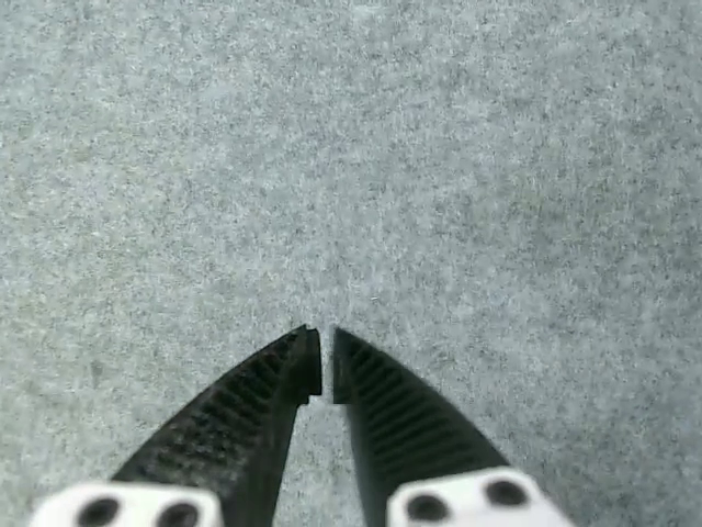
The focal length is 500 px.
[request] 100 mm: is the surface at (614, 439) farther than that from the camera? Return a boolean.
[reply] True
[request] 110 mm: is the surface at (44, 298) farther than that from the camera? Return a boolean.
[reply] True
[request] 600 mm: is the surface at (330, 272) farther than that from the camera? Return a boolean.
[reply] False
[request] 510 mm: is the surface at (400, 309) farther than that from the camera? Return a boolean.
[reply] False
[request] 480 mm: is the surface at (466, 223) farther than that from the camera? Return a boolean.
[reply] False
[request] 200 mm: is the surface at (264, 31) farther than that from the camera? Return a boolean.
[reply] True
